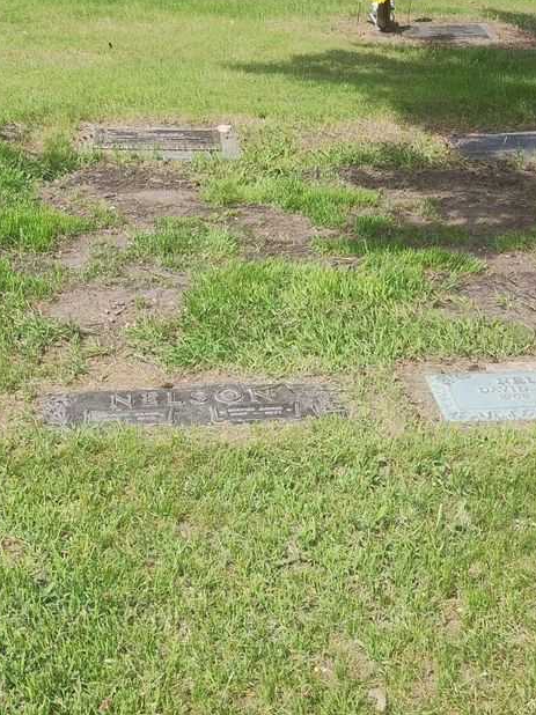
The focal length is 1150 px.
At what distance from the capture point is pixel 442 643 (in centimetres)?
291

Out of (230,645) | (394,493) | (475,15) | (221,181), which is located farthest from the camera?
(475,15)

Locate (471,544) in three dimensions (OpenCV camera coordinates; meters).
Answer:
(0.57, 0.52, 3.29)

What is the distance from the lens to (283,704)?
107 inches

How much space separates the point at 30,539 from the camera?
3.20 metres

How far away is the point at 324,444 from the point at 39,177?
10.4ft

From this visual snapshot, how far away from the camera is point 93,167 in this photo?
6491 mm

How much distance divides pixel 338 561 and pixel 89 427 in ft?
3.36

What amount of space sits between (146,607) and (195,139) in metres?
4.49

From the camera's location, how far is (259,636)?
2907 mm

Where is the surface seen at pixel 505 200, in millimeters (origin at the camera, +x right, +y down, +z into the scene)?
(1282, -850, 6224)

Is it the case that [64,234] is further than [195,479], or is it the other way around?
[64,234]

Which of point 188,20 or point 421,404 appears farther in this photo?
point 188,20

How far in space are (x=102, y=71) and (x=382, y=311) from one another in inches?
184

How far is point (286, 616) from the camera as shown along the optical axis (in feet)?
9.76

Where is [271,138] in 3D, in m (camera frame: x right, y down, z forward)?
(0.02, -1.36, 7.07)

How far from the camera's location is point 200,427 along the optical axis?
151 inches

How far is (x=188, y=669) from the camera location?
9.14 feet

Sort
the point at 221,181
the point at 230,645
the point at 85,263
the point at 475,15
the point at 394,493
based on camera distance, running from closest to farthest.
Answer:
the point at 230,645
the point at 394,493
the point at 85,263
the point at 221,181
the point at 475,15

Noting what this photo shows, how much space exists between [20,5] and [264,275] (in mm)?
7403

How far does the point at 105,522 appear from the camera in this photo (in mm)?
3294

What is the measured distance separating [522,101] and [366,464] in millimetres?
5243

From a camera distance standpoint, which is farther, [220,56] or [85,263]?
[220,56]
